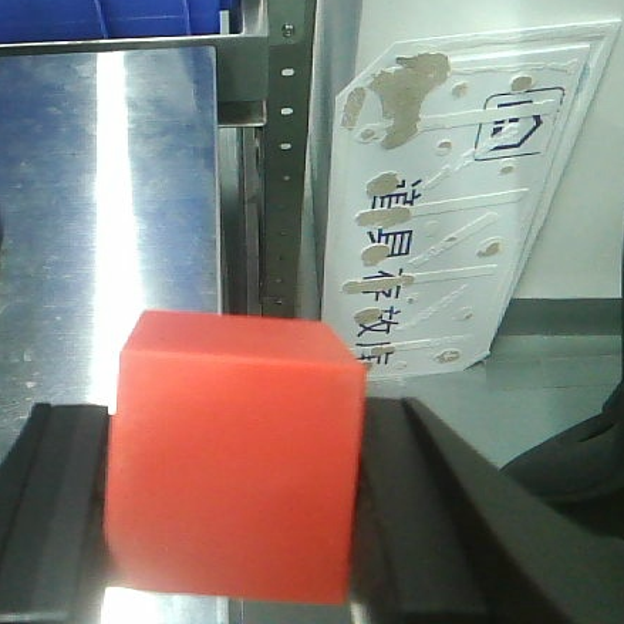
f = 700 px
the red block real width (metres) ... 0.033
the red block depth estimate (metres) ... 0.091
